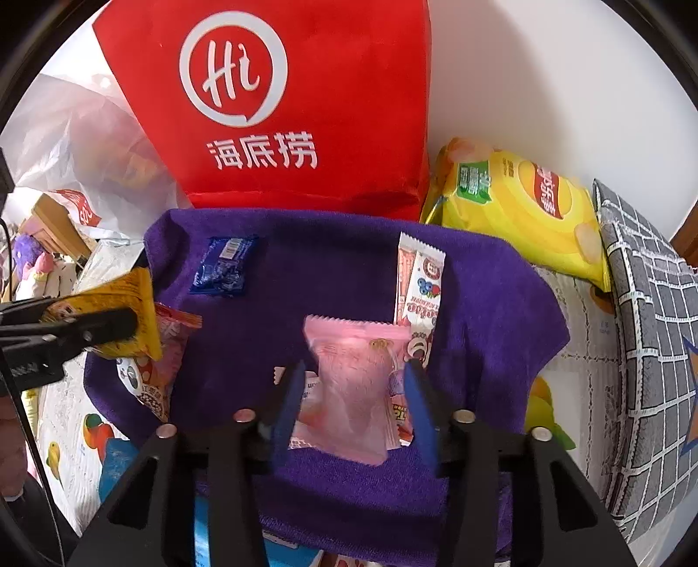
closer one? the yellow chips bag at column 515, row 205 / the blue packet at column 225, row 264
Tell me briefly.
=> The yellow chips bag, it seems.
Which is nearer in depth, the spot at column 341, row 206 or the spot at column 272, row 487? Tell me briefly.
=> The nearer one is the spot at column 272, row 487.
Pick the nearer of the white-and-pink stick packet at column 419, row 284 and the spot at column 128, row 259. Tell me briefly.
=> The white-and-pink stick packet at column 419, row 284, it seems.
